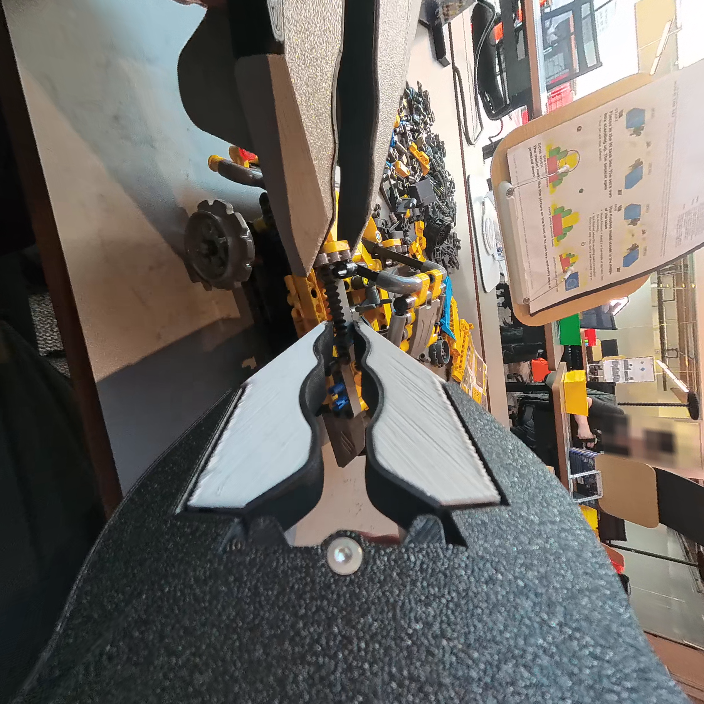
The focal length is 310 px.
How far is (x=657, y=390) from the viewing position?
15.441ft

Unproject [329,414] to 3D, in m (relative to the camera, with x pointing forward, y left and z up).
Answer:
(0.185, 0.014, -0.038)

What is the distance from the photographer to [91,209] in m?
0.124

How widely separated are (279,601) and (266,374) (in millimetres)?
64

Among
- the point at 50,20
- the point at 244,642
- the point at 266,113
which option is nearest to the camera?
the point at 244,642

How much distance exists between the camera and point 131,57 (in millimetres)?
141

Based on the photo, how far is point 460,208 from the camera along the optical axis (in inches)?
21.23

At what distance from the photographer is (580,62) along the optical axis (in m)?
2.045

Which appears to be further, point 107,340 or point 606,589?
point 107,340

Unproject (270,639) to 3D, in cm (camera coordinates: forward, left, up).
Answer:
(4.2, 1.1, -4.0)

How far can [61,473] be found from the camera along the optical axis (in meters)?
0.174

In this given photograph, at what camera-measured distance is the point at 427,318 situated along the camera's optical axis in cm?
15.9

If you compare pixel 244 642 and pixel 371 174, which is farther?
pixel 371 174

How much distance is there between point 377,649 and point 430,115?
0.535 meters

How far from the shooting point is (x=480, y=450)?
7.5 centimetres

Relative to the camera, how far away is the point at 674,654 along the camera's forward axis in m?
4.738

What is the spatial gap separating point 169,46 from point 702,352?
7077 mm

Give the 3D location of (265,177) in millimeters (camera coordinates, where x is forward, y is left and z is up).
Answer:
(98, 27, 55)

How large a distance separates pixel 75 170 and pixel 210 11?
79 mm

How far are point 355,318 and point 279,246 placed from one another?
5.4cm

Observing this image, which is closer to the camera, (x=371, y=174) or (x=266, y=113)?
(x=266, y=113)

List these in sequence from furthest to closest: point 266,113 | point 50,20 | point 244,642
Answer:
point 50,20 > point 266,113 > point 244,642
